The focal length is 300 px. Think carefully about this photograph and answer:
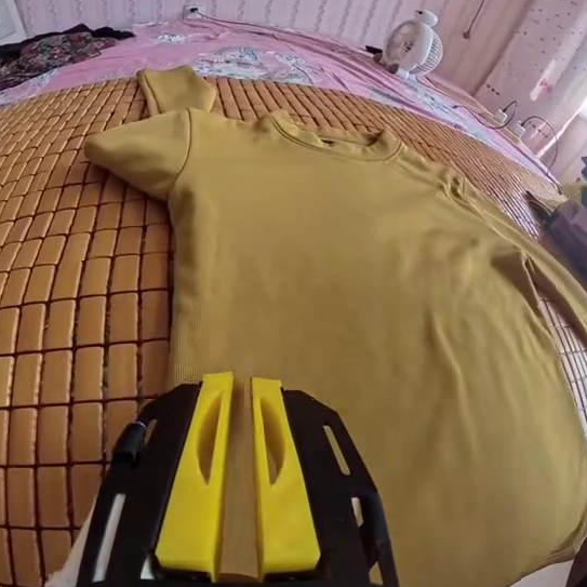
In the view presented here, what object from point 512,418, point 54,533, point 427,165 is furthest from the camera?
point 427,165

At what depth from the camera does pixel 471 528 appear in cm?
15.9

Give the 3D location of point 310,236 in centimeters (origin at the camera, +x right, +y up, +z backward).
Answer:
(1.6, 5.2, -28.0)

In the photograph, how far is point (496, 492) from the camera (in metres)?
0.179

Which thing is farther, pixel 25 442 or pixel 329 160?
pixel 329 160

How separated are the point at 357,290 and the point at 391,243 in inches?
3.34

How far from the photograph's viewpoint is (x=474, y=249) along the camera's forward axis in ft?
1.151

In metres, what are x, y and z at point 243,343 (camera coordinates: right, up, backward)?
(-0.033, -0.032, -0.197)

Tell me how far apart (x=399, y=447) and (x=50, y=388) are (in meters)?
0.237

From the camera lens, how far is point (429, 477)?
0.176m

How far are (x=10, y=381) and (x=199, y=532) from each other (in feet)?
0.615

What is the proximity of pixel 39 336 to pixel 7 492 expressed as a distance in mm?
107

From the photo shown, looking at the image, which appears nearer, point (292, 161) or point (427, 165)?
point (292, 161)

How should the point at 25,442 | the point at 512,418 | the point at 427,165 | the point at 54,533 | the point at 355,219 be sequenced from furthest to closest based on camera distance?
the point at 427,165 > the point at 355,219 > the point at 512,418 > the point at 25,442 > the point at 54,533

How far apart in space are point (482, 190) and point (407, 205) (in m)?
0.271

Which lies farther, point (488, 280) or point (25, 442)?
point (488, 280)

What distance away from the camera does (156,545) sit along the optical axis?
0.046 meters

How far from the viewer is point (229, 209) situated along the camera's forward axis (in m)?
0.272

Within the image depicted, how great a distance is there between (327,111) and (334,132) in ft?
0.339

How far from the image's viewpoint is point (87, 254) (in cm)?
21.2

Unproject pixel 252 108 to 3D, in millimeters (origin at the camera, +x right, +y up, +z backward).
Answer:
(-53, 294, -444)

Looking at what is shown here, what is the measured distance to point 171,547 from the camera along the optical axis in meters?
0.046

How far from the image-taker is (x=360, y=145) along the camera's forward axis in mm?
432
